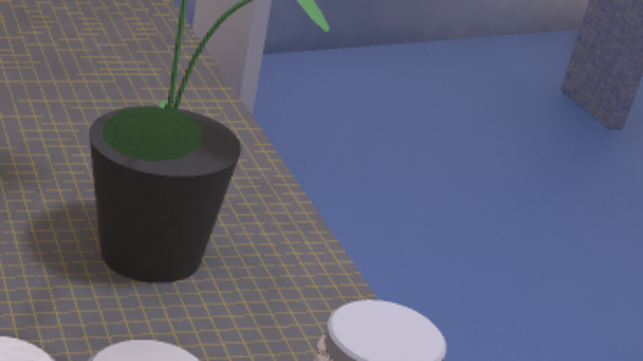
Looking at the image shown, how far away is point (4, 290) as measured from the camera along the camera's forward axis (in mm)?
837

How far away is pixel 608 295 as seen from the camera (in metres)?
2.580

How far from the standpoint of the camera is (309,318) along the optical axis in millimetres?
882

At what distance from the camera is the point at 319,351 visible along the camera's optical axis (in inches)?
26.31

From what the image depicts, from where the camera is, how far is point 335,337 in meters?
0.652

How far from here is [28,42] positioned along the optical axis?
1.255m

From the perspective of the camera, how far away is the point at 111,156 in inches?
32.65

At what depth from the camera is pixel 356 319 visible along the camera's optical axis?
67.1 centimetres

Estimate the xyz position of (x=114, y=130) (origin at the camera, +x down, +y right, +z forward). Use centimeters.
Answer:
(-3.2, -13.1, 71.6)

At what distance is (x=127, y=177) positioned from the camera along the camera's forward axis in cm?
82.6
